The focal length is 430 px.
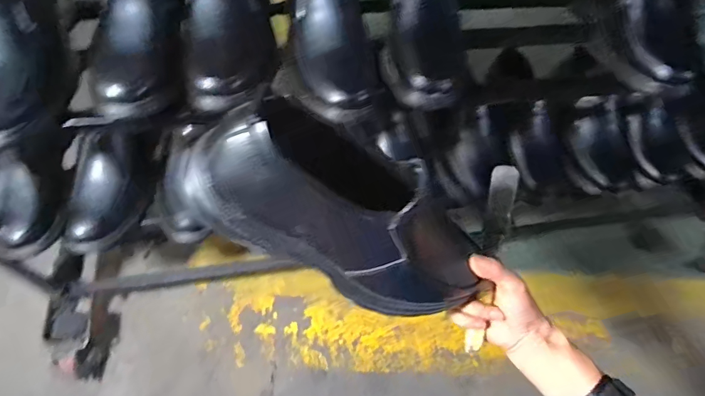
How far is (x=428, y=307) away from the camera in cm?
37.8

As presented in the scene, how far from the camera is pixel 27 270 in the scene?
783 millimetres

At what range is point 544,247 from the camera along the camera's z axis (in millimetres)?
1150

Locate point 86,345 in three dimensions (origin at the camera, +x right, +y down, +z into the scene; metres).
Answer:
(-0.504, 0.280, 0.814)

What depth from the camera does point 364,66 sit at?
0.491 metres

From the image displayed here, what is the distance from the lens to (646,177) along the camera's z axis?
2.381ft

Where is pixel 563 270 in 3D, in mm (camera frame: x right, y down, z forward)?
(593, 205, 1192)

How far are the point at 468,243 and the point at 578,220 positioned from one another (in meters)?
0.850

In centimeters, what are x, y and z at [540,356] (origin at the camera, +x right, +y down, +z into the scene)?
(18.2, 15.4, 41.1)

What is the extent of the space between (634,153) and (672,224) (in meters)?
0.452

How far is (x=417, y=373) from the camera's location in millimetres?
918

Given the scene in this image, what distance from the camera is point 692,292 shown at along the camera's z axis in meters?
1.114

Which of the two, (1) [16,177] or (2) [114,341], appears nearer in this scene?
(1) [16,177]

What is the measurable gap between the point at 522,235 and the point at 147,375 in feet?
3.137

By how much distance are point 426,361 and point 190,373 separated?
496 mm

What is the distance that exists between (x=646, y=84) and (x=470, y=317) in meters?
0.374

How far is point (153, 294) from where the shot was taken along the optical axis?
0.938m

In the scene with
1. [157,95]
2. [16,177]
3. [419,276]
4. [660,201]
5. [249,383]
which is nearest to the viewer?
[419,276]

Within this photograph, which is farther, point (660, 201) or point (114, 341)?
point (660, 201)

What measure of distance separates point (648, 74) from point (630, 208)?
64.8cm

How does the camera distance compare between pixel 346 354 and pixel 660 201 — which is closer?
pixel 346 354

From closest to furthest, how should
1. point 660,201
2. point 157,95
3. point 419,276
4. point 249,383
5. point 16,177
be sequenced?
point 419,276 → point 157,95 → point 16,177 → point 249,383 → point 660,201

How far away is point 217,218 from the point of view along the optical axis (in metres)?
0.293
